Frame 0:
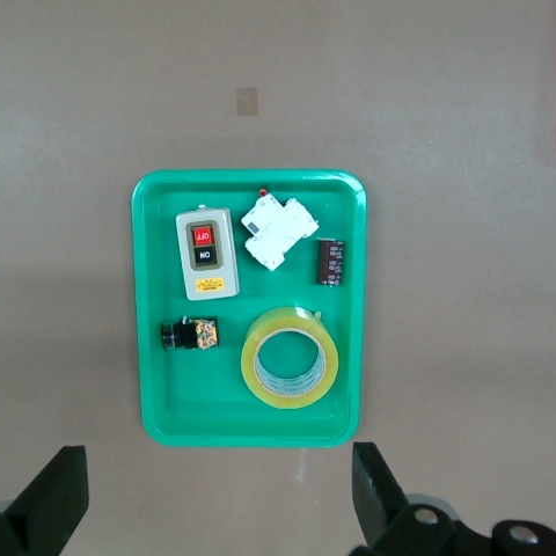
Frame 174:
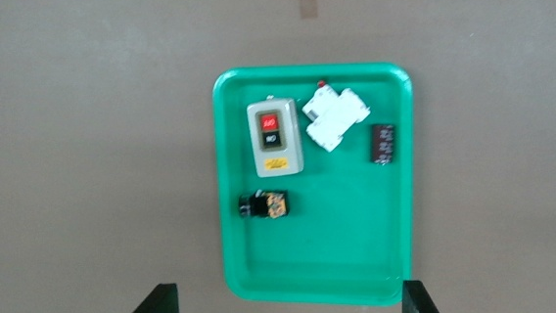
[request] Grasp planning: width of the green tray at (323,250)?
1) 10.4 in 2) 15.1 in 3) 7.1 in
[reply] 1
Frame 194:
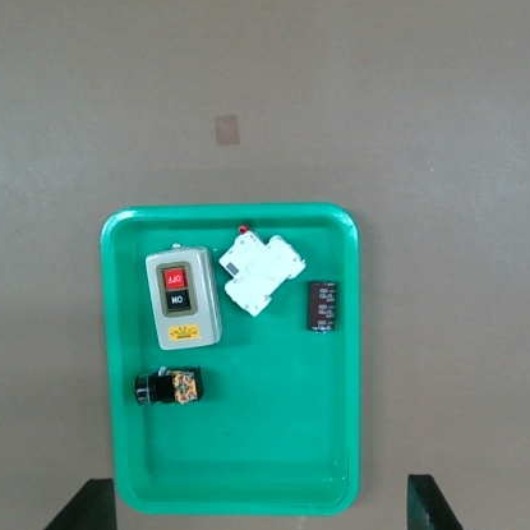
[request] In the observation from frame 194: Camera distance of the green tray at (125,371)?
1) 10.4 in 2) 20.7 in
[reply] 2
